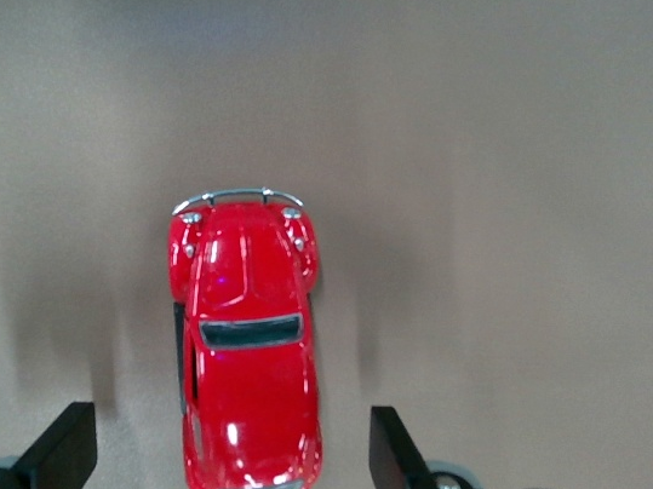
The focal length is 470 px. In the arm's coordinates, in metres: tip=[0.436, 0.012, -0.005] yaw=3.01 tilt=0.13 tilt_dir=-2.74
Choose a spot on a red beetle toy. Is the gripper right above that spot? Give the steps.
Red beetle toy: pixel (245, 377)
Going straight down, the gripper lands at: (237, 415)
Offset right in the picture ~ 0.001 m
Offset up in the picture ~ 0.024 m
Picture right, in the arm's axes = (cos(yaw), sin(yaw)) = (cos(3.01), sin(3.01)) = (-0.991, 0.131)
Picture up, in the arm's axes = (-sin(yaw), cos(yaw)) = (-0.131, -0.991)
Move = offset right * picture right + offset up * picture up = 0.001 * (-0.991, 0.131) + 0.024 * (-0.131, -0.991) = (-0.004, -0.024) m
New position = tip + move = (0.436, 0.012) + (-0.004, -0.024) = (0.432, -0.012) m
Distance to move = sqrt((-0.004)**2 + (-0.024)**2) = 0.024 m
Lined up (within 0.02 m)? 0.024 >= 0.02, so no
